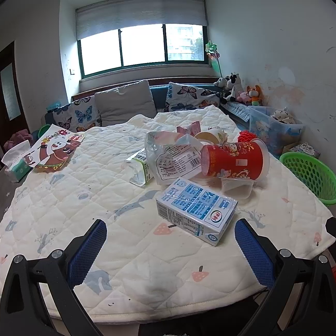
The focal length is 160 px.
I'd like to know which is nearer the camera: the blue-and-white milk carton at column 196, row 210 or the red paper cup at column 234, row 162. Answer: The blue-and-white milk carton.
Depth reading at the printed plastic bag at column 175, row 160? Answer: Approx. 313 mm.
Quick one: depth of the quilted white cloth at column 123, row 253? Answer: Approx. 200 mm.
I want the depth gap: how far behind the point at column 86, row 178 is the point at column 194, row 116? Answer: Approx. 287 mm.
